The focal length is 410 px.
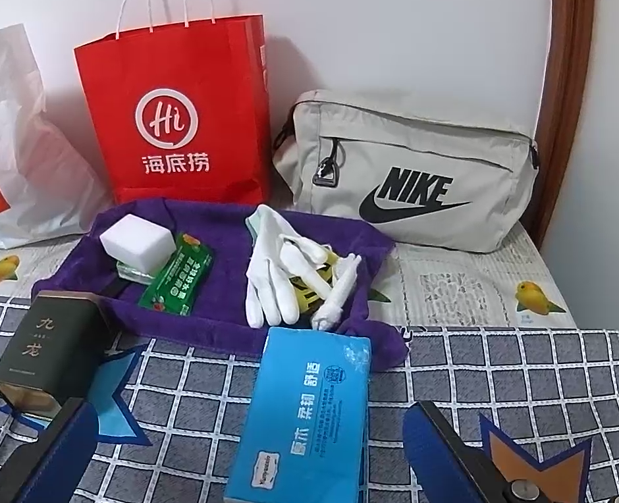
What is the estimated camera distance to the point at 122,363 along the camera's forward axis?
0.364 meters

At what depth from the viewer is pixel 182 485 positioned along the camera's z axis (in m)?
0.272

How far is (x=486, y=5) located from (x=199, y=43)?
43.9cm

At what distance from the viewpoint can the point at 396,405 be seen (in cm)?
33.8

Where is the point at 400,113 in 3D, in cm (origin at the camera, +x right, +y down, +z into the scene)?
(11.9, -17.5, 48.8)

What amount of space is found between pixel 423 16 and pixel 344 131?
24.5 centimetres

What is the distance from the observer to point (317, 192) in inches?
20.39

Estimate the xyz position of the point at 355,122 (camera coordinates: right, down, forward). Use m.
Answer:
(0.061, -0.163, 0.495)

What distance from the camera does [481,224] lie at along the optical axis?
0.506 metres

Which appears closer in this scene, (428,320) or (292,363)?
(292,363)

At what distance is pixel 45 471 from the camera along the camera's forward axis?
6.6 cm

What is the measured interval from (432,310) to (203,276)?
26.6 centimetres

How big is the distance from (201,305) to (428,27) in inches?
20.28

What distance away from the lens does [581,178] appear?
1.862 feet

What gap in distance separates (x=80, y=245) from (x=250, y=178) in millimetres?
237

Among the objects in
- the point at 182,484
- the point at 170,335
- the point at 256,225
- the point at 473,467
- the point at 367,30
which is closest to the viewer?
the point at 473,467

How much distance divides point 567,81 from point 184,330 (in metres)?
0.688

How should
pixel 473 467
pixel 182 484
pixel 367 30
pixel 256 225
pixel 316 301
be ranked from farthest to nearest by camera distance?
pixel 367 30 > pixel 256 225 > pixel 316 301 > pixel 182 484 > pixel 473 467

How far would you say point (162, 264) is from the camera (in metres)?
0.436

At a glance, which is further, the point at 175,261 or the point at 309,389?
the point at 175,261

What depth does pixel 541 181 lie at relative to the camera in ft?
2.154

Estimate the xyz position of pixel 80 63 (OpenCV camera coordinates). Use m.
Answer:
(-0.285, -0.255, 0.426)

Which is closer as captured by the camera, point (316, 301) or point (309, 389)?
point (309, 389)
